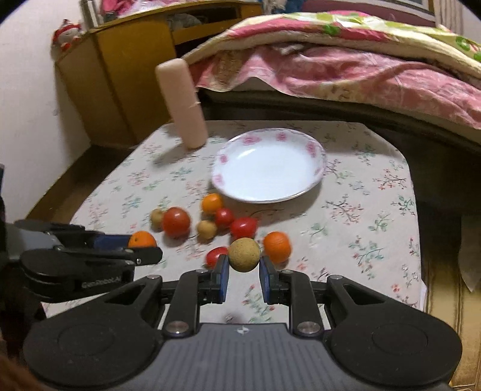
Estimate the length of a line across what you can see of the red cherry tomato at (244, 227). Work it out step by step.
Real size ≈ 3.3 cm
Edge pixels: (230, 229), (257, 226)
Size in the image = √((257 - 230)² + (229 - 226)²) = 27 px
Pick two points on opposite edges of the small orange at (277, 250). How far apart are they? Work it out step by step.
Real size ≈ 3.6 cm
Edge pixels: (273, 231), (281, 262)
Size in the image = √((281 - 273)² + (262 - 231)²) = 32 px
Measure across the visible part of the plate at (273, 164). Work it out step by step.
Real size ≈ 17.3 cm
Edge pixels: (213, 165), (325, 165)
Size in the image = 325 - 213 = 112 px
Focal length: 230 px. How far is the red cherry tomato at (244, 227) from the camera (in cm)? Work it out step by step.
Distance from the camera = focal length × real size / size in the image = 230 × 3.3 / 27 = 28.1 cm
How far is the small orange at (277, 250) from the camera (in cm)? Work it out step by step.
Distance from the camera = focal length × real size / size in the image = 230 × 3.6 / 32 = 25.9 cm
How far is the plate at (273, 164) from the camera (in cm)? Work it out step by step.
Distance from the camera = focal length × real size / size in the image = 230 × 17.3 / 112 = 35.5 cm
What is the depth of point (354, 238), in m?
0.254
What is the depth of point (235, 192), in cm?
33.2
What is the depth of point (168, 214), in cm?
29.0
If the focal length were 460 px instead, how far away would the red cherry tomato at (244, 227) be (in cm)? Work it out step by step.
Distance from the camera = focal length × real size / size in the image = 460 × 3.3 / 27 = 56.2 cm
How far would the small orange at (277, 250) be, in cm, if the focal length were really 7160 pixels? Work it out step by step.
Distance from the camera = focal length × real size / size in the image = 7160 × 3.6 / 32 = 805.5 cm
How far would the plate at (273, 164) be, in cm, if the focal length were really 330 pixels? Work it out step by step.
Distance from the camera = focal length × real size / size in the image = 330 × 17.3 / 112 = 51.0 cm
